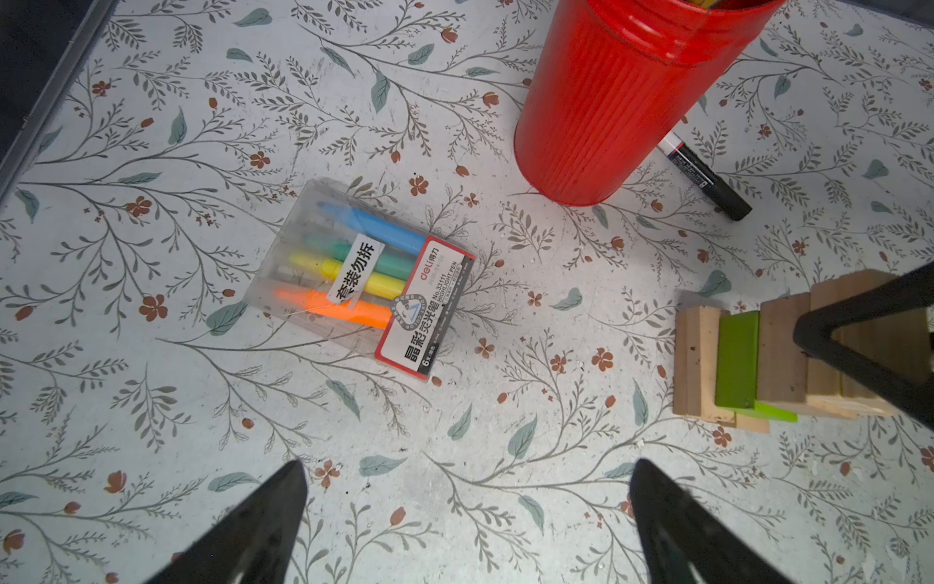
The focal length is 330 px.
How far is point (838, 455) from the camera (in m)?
0.258
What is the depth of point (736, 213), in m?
0.289
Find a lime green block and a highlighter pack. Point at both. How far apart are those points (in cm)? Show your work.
Lime green block: at (737, 347), depth ≈ 22.0 cm
Highlighter pack: at (358, 276), depth ≈ 23.3 cm
Gap in the image plane ≈ 26.2 cm
Depth gap = 23.3 - 22.0 = 1.3 cm
Total distance = √(gap in the image plane² + depth gap²) = √(26.2² + 1.3²) = 26.2 cm
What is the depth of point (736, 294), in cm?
28.1
